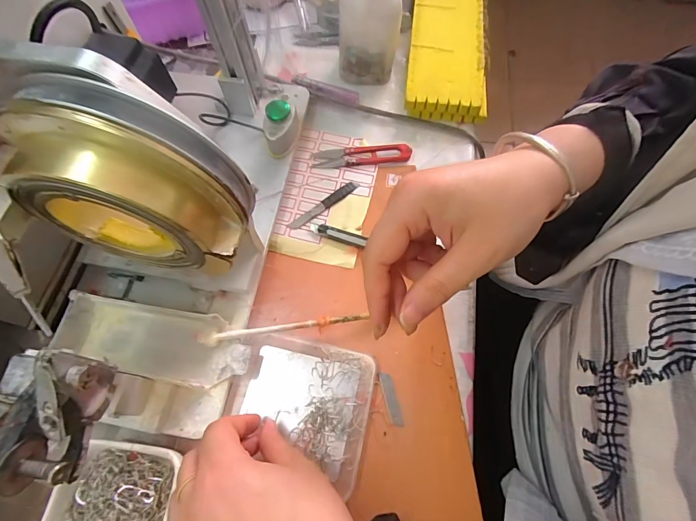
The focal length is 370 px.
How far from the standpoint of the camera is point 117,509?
0.808 feet

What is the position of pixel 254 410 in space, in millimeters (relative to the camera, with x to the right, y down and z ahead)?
(-76, 122, 303)

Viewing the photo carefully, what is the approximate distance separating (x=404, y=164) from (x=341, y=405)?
0.239 meters

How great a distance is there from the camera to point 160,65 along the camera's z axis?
0.958 ft

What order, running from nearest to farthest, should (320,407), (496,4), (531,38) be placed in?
(320,407)
(496,4)
(531,38)

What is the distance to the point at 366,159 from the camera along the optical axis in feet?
1.251

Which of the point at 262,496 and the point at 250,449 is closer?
the point at 262,496

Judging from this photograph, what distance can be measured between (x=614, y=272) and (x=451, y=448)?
167 mm

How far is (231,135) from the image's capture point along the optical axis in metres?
0.380

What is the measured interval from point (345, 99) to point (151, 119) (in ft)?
0.931

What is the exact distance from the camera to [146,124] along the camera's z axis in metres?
0.156

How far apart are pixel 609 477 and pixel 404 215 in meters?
0.167

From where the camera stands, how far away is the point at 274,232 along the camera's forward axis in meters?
0.348

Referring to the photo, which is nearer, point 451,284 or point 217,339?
point 451,284

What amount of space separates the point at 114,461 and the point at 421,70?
44.2 centimetres

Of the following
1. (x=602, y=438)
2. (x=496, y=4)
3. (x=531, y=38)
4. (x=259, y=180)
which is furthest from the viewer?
(x=531, y=38)

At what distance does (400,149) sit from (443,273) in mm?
219

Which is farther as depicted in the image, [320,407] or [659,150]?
[320,407]

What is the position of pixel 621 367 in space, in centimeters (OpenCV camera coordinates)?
(14.0, 5.5, 19.0)

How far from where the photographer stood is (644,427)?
6.74 inches

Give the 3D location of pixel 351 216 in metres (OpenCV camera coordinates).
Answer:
(0.004, -0.042, 0.355)

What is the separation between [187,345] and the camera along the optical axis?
0.965ft

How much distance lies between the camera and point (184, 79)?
1.317 feet
